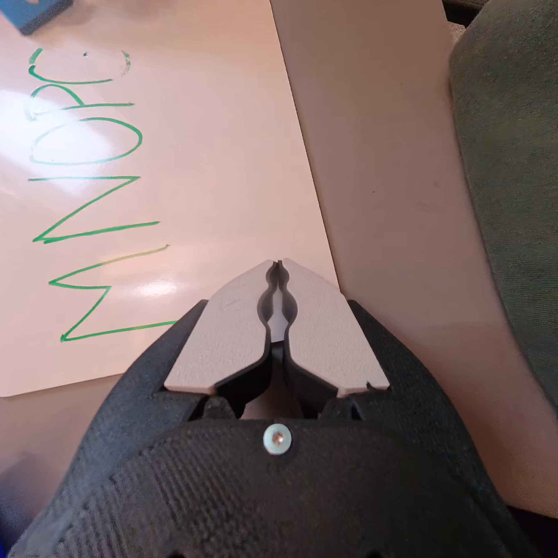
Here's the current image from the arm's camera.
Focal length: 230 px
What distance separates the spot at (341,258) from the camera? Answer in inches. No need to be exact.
6

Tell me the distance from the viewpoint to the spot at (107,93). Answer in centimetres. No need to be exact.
17

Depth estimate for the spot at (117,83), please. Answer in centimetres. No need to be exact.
17

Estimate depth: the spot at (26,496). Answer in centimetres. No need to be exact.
13

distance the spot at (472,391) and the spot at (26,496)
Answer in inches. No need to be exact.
10

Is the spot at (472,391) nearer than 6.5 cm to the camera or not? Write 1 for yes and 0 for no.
0

